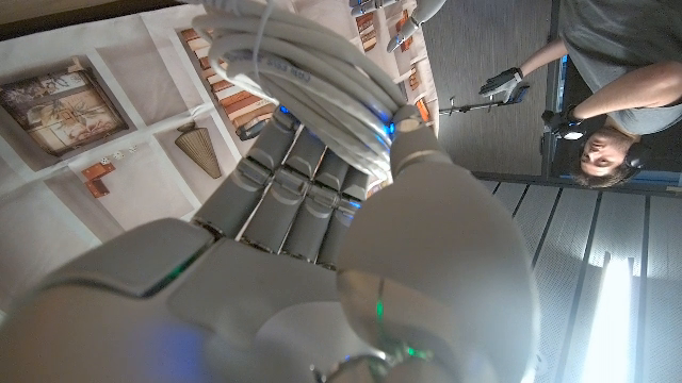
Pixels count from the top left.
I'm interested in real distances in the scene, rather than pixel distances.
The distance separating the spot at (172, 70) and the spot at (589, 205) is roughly 218.5 centimetres.
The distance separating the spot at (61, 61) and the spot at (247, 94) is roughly 32.9 centimetres.
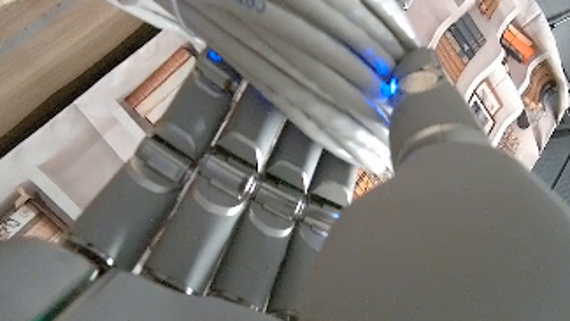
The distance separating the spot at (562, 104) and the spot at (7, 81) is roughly 127.0 centimetres.
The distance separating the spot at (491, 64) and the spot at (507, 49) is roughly 9.4 centimetres.
